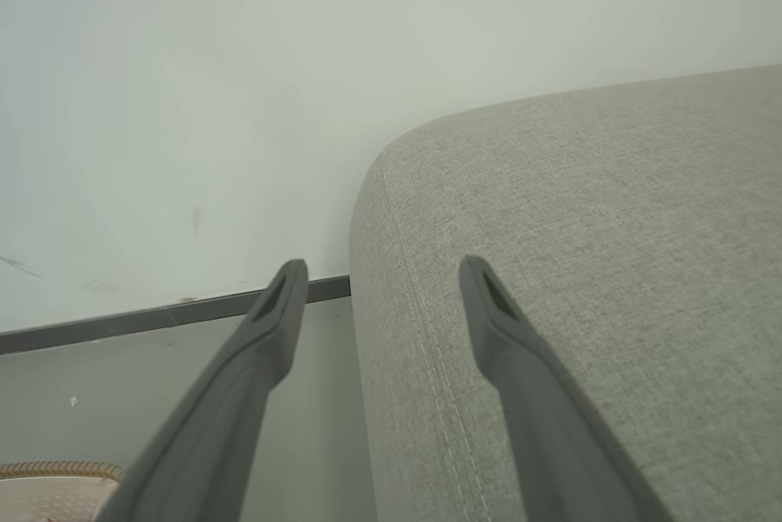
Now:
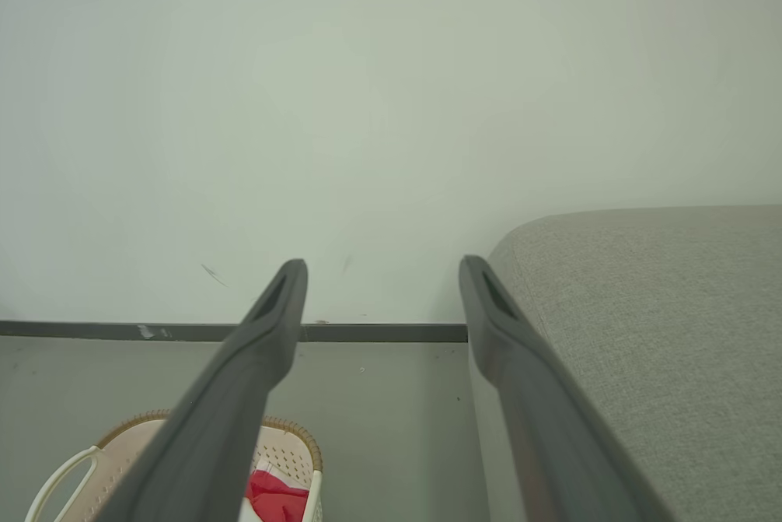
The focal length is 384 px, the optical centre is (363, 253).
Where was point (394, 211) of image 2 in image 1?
[236, 141]
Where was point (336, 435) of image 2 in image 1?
hidden
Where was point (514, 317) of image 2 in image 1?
on the gripper
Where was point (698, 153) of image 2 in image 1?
[611, 19]
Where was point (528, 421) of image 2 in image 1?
on the gripper
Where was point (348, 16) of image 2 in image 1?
out of view
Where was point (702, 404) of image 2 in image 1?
[697, 437]
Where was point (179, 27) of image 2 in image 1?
out of view
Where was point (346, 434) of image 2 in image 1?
hidden
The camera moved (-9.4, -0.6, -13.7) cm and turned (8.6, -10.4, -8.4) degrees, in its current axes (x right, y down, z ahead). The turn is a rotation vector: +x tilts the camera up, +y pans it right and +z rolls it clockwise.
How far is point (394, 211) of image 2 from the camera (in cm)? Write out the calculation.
Match in image 1: (236, 141)
Lens distortion: small
Without the rotation = (236, 141) rotated by (-8.6, 10.4, 8.4) degrees = (325, 193)
Shift in x = 325 - 394 = -69 px
Pixels from centre = 325 - 363 = -38 px
Depth = (focal length * move right - pixels from centre * move ahead) / shift = (384 * (-9.4) - (-38) * (-13.7)) / (-69) = (-3609.6 - 520.6) / (-69) = -4130.2 / (-69) = 59.9 cm
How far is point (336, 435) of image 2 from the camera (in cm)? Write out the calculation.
Match in image 1: hidden, so can't triangulate
Depth by eye: about 60.2 cm
